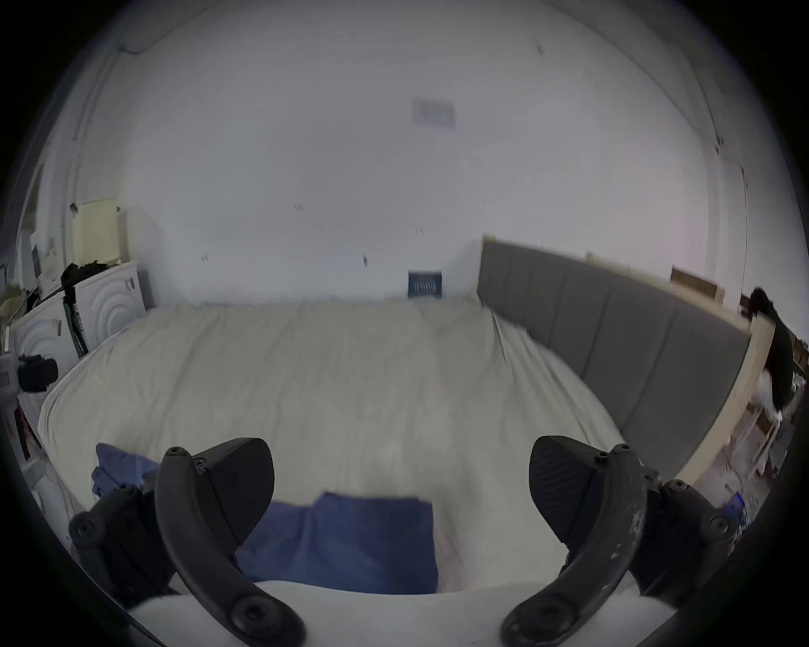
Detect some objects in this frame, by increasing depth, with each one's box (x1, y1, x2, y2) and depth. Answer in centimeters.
1. white bed sheet: [39, 299, 622, 591], 47.6 cm
2. dark blue box: [408, 272, 442, 298], 123.2 cm

